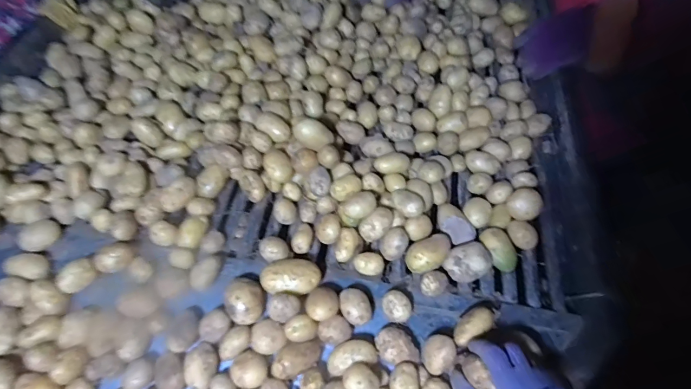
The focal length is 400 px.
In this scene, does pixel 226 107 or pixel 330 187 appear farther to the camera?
pixel 226 107

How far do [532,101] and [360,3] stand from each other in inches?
15.09

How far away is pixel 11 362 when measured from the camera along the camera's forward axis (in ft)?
1.475

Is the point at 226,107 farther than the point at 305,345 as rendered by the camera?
Yes

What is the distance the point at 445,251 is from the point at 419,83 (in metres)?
0.317

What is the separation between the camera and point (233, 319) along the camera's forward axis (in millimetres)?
485

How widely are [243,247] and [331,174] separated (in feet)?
0.536

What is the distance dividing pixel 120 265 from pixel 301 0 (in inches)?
21.81

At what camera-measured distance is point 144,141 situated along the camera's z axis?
0.632 m

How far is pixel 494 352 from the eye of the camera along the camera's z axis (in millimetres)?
420

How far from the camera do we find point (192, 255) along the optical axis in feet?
1.780

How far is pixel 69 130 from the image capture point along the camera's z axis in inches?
24.49

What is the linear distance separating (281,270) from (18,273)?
340 millimetres

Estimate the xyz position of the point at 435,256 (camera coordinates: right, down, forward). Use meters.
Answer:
(0.117, 0.081, 0.520)

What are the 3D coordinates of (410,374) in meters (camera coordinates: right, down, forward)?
(0.073, 0.202, 0.449)

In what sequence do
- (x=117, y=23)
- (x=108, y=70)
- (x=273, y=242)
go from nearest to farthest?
(x=273, y=242) → (x=108, y=70) → (x=117, y=23)

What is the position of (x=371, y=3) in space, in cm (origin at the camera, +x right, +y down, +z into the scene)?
(5.3, -38.3, 80.1)

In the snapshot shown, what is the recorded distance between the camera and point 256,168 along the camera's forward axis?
0.601 metres

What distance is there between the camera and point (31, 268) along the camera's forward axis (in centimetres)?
52.4

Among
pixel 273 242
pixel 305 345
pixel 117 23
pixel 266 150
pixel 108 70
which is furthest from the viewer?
pixel 117 23

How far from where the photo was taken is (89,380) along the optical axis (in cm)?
45.7

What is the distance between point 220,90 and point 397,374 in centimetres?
53.7

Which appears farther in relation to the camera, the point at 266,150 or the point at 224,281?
the point at 266,150
